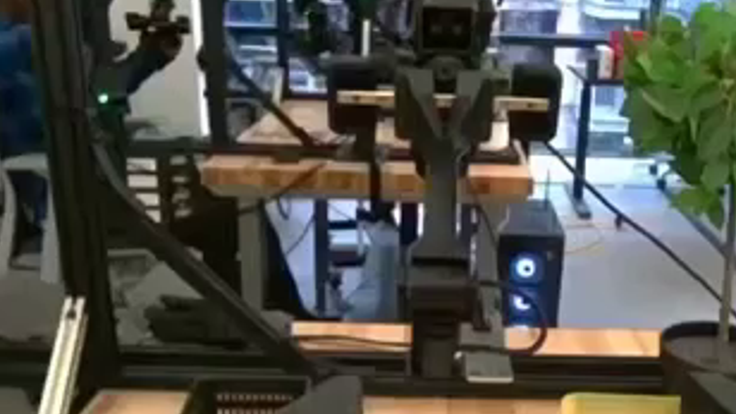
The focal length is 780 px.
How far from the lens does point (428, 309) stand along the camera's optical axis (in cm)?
79.3

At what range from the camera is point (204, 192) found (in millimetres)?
1901

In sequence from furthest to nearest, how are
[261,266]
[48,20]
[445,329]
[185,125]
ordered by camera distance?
1. [185,125]
2. [261,266]
3. [445,329]
4. [48,20]

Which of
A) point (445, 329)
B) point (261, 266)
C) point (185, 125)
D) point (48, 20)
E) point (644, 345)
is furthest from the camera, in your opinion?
point (185, 125)

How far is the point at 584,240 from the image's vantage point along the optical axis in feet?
12.79

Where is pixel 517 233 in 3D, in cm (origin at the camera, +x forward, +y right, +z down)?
(241.7, 47.2, 8.2)

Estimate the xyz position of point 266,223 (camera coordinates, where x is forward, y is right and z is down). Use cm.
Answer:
(190.3, -23.3, 4.3)

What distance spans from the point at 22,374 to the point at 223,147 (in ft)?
3.73

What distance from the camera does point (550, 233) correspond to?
2.42 meters

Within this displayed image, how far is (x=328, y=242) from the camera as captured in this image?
2959mm

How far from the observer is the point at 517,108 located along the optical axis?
0.63 meters

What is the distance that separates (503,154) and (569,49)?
2326mm

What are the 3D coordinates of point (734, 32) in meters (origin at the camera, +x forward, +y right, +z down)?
(0.580, 0.281, -0.134)

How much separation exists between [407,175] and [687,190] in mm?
1185

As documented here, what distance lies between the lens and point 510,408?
0.80m

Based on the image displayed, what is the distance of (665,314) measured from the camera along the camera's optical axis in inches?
118.13

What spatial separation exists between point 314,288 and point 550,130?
2.23 m

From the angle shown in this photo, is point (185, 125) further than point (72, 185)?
Yes

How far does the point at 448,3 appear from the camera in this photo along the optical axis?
0.61 meters

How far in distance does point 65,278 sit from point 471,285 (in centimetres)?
40.5

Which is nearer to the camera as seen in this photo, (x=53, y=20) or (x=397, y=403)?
(x=53, y=20)

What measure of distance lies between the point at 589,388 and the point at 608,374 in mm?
49

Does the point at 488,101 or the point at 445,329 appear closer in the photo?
the point at 488,101
